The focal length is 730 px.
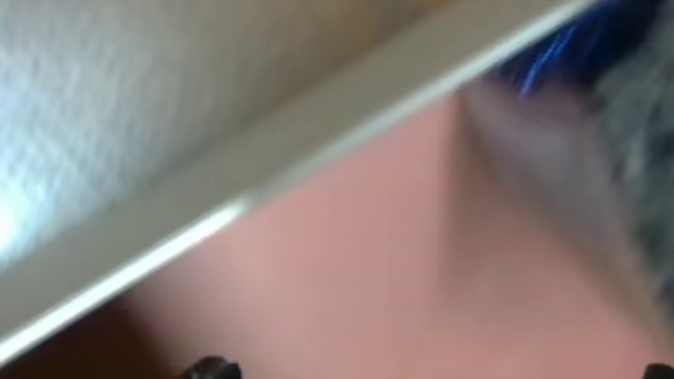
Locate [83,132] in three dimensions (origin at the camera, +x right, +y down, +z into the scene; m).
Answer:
(-0.061, -0.014, 0.185)

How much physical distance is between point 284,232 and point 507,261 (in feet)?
0.203

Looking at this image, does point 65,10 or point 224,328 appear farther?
point 224,328

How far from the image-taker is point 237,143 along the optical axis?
0.179 m

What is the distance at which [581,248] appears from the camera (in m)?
0.199

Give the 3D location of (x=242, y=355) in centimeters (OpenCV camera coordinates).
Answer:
(-2.4, 4.4, 20.2)

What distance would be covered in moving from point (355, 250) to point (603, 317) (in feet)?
0.248

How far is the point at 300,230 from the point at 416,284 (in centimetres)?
3.5

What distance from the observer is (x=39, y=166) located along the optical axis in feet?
0.613

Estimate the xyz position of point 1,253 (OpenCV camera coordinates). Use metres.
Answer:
(-0.082, 0.015, 0.191)

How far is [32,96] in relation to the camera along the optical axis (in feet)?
0.600

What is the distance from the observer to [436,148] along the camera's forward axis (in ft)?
0.626

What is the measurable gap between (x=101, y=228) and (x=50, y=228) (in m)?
0.025

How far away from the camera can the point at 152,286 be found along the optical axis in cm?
19.6

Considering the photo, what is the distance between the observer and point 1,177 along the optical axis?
7.37 inches

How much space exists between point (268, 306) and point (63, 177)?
0.061 meters

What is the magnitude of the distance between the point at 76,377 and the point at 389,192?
9.4cm

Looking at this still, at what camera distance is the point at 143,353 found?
0.200 meters

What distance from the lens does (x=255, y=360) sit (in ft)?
0.664
